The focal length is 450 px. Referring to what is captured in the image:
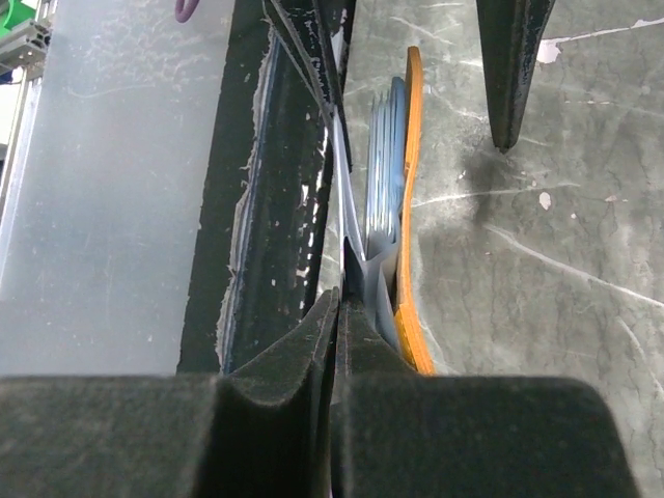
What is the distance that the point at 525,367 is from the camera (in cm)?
21.0

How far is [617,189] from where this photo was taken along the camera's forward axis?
197mm

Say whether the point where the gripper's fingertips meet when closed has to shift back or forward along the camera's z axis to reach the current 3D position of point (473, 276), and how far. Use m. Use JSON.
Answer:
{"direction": "forward", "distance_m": 0.082}

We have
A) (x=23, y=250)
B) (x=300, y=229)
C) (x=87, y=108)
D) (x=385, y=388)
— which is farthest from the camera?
(x=23, y=250)

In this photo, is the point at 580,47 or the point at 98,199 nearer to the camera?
the point at 580,47

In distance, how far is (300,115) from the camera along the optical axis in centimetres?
32.3

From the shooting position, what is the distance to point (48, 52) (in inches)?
24.43

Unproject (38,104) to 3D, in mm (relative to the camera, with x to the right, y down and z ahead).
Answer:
(-385, -191, 609)

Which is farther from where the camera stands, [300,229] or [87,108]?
[87,108]

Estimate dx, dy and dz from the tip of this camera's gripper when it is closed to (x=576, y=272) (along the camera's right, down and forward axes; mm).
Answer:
(111, -7, 53)

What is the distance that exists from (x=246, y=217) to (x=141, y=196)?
0.146 metres

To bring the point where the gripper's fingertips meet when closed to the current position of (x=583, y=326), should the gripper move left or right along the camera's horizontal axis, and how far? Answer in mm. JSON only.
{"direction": "right", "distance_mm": 112}

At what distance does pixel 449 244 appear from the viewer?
24.2 cm

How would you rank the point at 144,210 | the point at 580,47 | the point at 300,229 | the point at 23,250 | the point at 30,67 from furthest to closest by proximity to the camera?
the point at 30,67 → the point at 23,250 → the point at 144,210 → the point at 300,229 → the point at 580,47

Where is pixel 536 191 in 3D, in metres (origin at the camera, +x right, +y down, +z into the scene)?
(0.102, -0.029, 0.219)

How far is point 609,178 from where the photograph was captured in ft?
0.656

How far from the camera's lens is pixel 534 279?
8.39 inches

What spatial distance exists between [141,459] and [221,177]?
1.120ft

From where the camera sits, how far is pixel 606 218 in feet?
0.651

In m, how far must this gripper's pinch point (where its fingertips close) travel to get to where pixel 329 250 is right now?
0.141

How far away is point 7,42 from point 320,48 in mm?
716

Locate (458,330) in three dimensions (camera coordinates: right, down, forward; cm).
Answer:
(6.6, 4.3, 23.2)

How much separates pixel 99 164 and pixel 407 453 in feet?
1.729

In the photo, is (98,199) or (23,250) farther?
(23,250)

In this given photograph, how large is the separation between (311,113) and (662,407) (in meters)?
0.261

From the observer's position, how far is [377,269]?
11.7cm

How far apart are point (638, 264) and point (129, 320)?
0.383 metres
